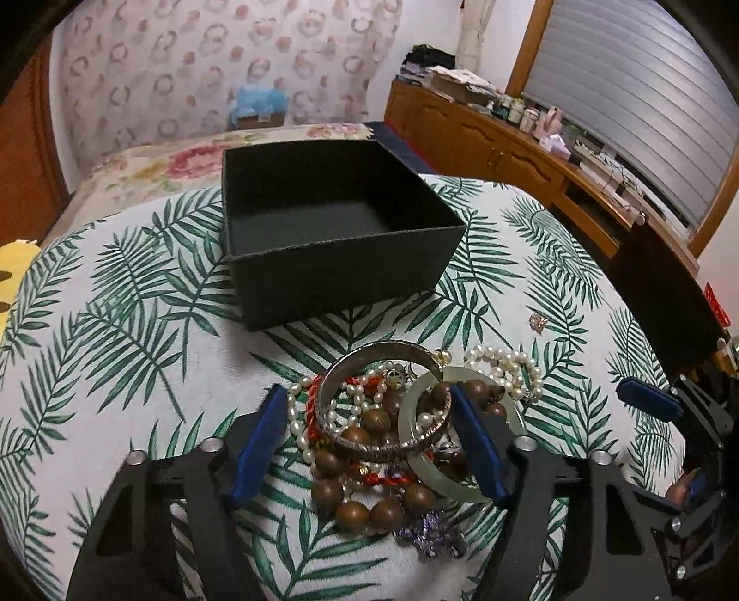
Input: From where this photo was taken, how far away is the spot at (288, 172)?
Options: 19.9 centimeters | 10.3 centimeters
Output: 19.9 centimeters
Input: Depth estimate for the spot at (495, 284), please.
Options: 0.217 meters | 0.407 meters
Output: 0.217 meters
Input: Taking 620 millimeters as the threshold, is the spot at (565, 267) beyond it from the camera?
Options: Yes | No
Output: No
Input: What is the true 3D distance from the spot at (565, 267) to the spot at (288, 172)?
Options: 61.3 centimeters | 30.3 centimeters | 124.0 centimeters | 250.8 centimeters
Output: 30.3 centimeters
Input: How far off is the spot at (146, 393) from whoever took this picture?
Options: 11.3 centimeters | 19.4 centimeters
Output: 11.3 centimeters
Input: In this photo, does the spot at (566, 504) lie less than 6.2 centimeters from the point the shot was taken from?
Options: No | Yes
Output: No
